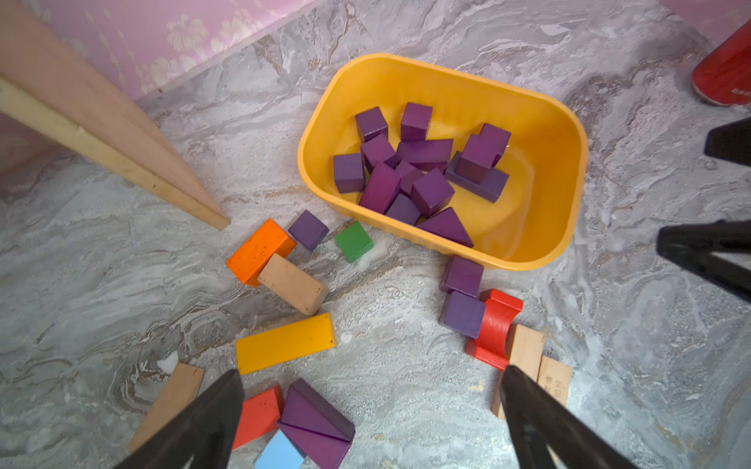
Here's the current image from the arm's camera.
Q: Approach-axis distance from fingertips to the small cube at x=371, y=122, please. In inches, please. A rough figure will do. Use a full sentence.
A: The forward offset of the small cube at x=371, y=122 from the gripper's fingertips along the gripper's axis is 10 inches.
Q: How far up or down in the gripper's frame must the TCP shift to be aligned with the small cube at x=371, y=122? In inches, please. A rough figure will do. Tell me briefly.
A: It's 2 inches up in the gripper's frame.
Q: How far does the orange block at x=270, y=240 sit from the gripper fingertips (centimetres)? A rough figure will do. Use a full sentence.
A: The orange block at x=270, y=240 sits 20 centimetres from the gripper's fingertips.
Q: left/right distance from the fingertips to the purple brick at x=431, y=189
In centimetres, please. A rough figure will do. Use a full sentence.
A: To line the gripper up with the purple brick at x=431, y=189, it needs to move 5 centimetres right.
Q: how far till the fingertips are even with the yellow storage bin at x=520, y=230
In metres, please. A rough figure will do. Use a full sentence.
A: Measured along the approach axis, the fingertips are short of the yellow storage bin at x=520, y=230 by 0.18 metres.
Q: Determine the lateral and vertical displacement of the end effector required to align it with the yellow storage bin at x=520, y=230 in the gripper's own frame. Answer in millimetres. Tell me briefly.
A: Move the gripper 152 millimetres right and 34 millimetres down.
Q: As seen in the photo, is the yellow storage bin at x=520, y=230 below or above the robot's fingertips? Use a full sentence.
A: In the photo, the yellow storage bin at x=520, y=230 is above the robot's fingertips.
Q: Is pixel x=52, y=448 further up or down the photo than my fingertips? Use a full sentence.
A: Pixel x=52, y=448 is further down in the photo.
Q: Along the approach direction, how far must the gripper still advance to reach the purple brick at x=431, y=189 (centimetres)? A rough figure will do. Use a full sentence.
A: The forward offset of the purple brick at x=431, y=189 from the gripper's fingertips along the gripper's axis is 17 centimetres.
